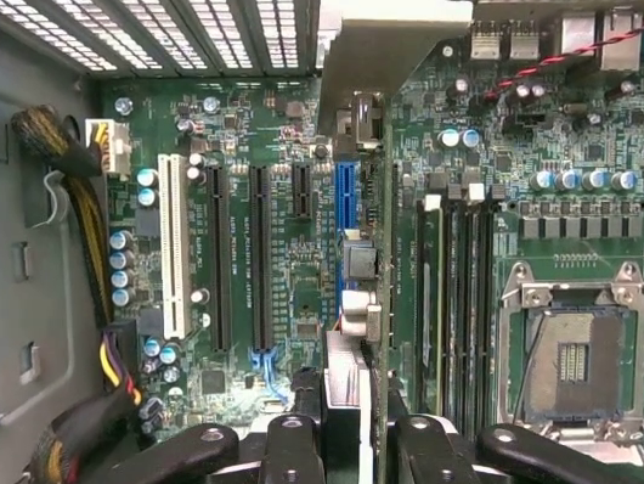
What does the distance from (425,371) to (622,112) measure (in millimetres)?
160

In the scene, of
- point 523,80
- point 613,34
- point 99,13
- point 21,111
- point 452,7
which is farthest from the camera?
point 523,80

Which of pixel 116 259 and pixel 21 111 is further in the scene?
pixel 116 259

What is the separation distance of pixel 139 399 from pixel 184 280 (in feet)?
0.183

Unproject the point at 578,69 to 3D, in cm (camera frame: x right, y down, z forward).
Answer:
(11.8, -7.9, 21.9)

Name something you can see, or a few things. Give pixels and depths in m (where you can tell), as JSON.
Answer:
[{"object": "motherboard", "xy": [233, 253], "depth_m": 0.233}, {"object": "gpu", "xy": [356, 253]}]

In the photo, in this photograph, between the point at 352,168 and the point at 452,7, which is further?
the point at 352,168

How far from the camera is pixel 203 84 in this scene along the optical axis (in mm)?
228

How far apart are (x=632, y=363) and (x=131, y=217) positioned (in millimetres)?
261

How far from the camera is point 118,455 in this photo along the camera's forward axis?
20.2cm

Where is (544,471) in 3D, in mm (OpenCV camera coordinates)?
(43, 44, 90)

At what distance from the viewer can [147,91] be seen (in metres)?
0.227

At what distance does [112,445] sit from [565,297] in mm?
221

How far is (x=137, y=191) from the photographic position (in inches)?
9.02

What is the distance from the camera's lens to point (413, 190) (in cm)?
23.4

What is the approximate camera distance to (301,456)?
0.304 ft

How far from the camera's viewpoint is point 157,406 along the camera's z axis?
23.5 cm

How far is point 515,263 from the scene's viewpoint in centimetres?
23.7
